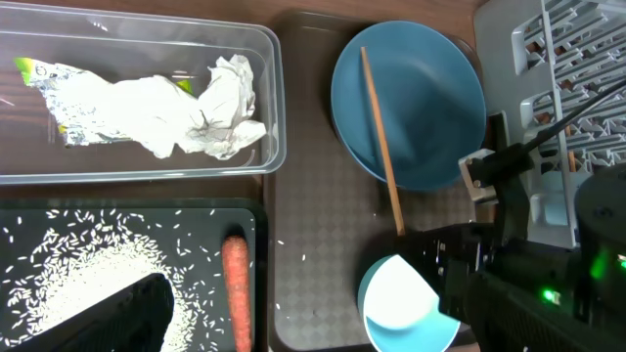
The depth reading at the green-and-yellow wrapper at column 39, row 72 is 27.9 cm.
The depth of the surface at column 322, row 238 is 37.5 cm.
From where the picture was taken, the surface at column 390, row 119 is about 41.3 cm away.
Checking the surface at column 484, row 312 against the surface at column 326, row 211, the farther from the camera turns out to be the surface at column 326, row 211.
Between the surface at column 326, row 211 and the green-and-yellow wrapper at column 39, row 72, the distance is 30.7 cm.
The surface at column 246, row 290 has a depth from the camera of 32.5 cm.
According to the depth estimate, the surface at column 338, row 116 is 38.7 cm from the camera.
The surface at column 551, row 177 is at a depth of 36.8 cm.
